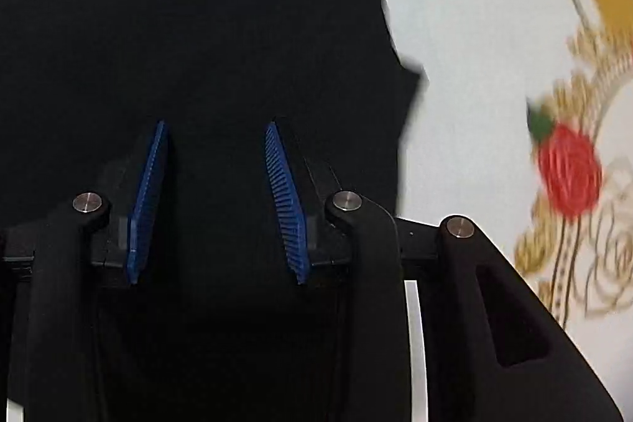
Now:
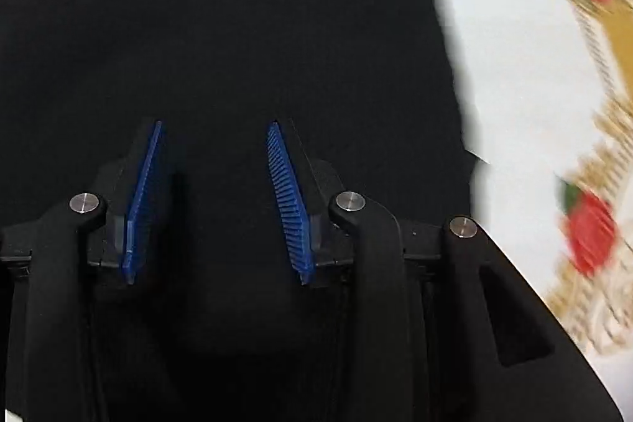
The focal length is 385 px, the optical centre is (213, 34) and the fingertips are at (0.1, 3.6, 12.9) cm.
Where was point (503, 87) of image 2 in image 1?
[458, 9]
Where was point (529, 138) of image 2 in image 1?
[488, 61]
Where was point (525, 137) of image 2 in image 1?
[485, 60]
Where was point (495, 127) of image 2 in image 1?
[447, 48]
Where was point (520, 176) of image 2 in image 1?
[478, 100]
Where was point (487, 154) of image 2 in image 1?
[436, 74]
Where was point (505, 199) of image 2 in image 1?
[459, 124]
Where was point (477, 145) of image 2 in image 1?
[423, 64]
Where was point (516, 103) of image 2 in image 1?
[473, 26]
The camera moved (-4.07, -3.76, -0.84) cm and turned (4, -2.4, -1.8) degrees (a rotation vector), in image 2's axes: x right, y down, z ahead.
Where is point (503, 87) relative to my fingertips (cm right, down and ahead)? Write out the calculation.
Same point in image 1: (458, 9)
Lens distortion: too large to triangulate
Depth by eye ≈ 23.7 cm
Right of the camera ≈ 22.9 cm
Down from the camera ≈ 4.2 cm
Offset = (right, down, depth) − fingertips = (22.9, 4.2, 23.7) − (0.1, 3.6, 12.9) = (22.8, 0.6, 10.8) cm
Between the fingers? no
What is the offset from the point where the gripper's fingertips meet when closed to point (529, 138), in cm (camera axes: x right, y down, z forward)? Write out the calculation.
Same point in image 1: (488, 61)
Lens distortion: too large to triangulate
Depth by eye ≈ 20.4 cm
Right of the camera ≈ 23.4 cm
Down from the camera ≈ 7.8 cm
Offset = (right, down, depth) − fingertips = (23.4, 7.8, 20.4) − (0.1, 3.6, 12.9) = (23.3, 4.2, 7.5) cm
Between the fingers? no
